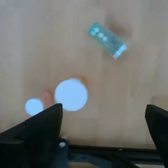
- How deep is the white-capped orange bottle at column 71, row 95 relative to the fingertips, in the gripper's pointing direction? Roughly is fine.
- About 9 cm.
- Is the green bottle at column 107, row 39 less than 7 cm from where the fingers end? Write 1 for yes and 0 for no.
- 0
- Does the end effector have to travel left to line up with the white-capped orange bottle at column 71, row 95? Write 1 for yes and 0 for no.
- 1
